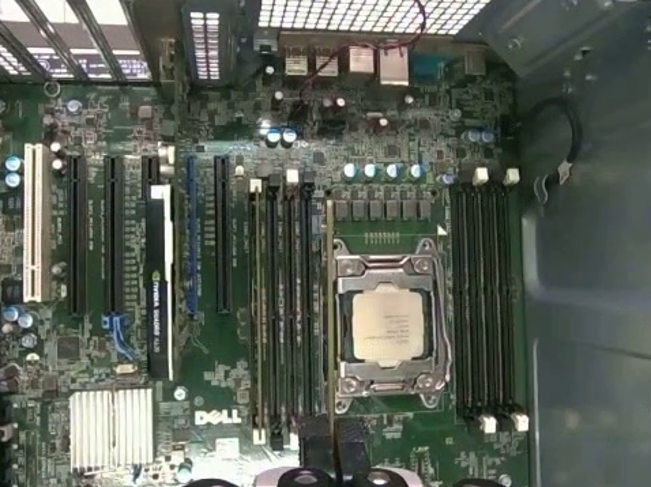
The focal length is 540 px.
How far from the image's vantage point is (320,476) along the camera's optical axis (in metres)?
0.118

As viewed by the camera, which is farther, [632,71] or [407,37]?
[407,37]

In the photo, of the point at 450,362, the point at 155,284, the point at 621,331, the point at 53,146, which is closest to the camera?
the point at 155,284

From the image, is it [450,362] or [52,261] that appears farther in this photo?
[450,362]

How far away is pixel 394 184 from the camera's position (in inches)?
13.12

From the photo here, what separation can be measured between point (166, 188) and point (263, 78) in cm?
11.1

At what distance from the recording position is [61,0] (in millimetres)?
212

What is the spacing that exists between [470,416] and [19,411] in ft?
0.852

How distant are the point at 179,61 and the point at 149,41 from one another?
16mm

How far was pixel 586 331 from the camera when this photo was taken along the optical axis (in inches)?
11.50

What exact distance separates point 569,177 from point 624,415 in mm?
126

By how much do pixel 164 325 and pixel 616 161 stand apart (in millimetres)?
230

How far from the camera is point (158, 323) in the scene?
0.238 m

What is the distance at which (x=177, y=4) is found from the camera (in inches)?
8.38

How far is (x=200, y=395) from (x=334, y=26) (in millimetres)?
218

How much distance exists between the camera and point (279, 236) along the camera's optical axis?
1.041 feet

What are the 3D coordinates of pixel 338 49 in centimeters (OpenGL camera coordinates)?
(0.7, 11.1, -30.5)

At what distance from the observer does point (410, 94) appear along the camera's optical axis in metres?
0.337

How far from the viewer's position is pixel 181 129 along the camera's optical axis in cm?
25.6

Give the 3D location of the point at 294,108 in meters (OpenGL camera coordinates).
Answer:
(-0.019, 0.081, -0.322)

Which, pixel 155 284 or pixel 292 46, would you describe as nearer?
pixel 155 284

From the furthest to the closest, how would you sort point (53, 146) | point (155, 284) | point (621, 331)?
1. point (53, 146)
2. point (621, 331)
3. point (155, 284)

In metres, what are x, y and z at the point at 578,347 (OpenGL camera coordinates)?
(0.137, -0.056, -0.298)
